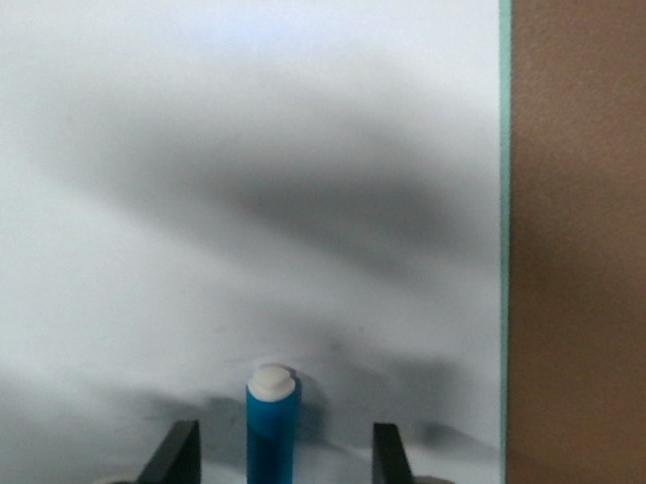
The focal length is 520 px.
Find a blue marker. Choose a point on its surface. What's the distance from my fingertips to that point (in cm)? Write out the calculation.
Where the fingertips would meet: pixel (289, 451), depth ≈ 16.4 cm
Blue marker: pixel (271, 462), depth ≈ 16.6 cm
Forward = object depth - fingertip depth = 16.6 - 16.4 = 0.2 cm
Right of the fingertips ≈ -0.6 cm
Down from the fingertips ≈ 0.4 cm
Total distance = sqrt(forward^2 + right^2 + down^2) = sqrt(0.2^2 + (-0.6)^2 + 0.4^2) = 0.7 cm
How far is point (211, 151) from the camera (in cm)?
15.4
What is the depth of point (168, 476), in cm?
12.7
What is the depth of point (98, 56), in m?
0.149
